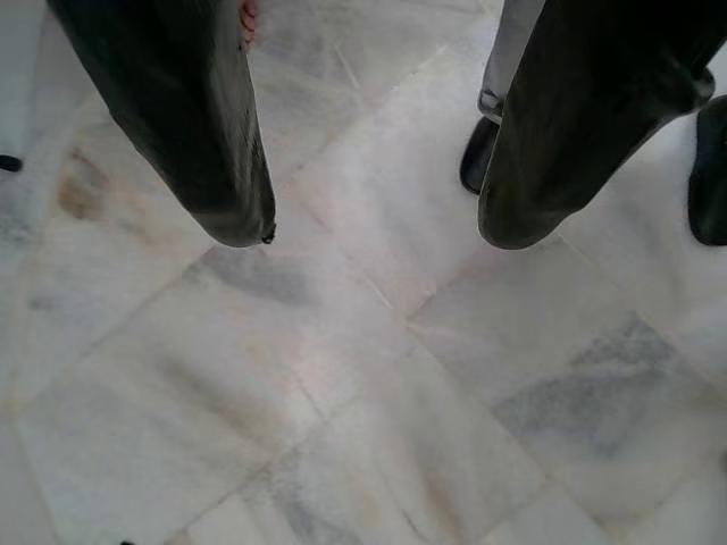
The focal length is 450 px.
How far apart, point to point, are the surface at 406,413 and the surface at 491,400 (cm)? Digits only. 11.6
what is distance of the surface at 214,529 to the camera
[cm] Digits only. 66.0
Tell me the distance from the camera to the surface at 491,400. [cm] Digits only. 60.3
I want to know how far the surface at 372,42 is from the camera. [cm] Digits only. 62.7
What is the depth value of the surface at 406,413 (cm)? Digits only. 61.8
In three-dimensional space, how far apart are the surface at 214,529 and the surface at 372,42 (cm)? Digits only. 74.2
